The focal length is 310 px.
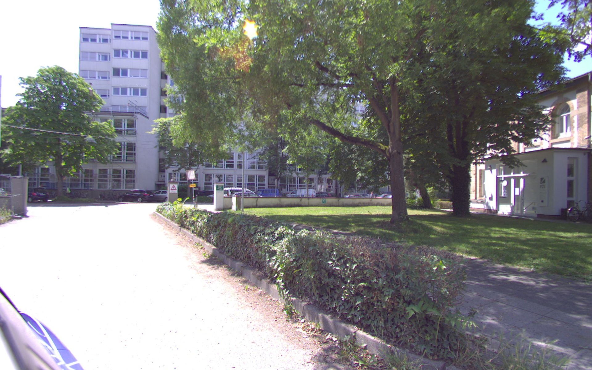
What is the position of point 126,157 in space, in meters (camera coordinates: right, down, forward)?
(-23.04, -3.66, 42.99)

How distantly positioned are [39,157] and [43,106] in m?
7.47

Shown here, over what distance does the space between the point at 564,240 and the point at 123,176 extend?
1824 inches

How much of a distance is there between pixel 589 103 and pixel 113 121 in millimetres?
49005

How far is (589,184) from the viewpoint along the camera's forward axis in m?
16.4

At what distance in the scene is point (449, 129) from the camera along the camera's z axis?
17.3 metres

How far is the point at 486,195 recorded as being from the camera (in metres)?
21.8

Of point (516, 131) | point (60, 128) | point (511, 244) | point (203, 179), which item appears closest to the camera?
point (511, 244)

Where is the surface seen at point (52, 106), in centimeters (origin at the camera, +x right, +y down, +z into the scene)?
(-2377, -746, 3061)

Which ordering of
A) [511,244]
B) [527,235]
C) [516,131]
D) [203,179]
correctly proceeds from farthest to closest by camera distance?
[203,179], [516,131], [527,235], [511,244]

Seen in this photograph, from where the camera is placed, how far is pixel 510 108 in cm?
1360

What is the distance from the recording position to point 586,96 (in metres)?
16.8

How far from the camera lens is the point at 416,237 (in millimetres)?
8220

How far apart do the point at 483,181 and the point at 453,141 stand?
11295 millimetres

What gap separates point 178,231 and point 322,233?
494 cm

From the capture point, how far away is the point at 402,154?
34.1 ft

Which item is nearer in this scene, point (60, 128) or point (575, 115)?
point (575, 115)

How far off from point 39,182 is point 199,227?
153 ft

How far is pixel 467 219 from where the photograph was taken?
46.6ft

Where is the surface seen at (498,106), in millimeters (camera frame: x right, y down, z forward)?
(8920, -3248, 13266)

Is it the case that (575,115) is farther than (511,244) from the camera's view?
Yes

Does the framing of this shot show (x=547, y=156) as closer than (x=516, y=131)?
No

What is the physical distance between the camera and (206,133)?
8.24 meters
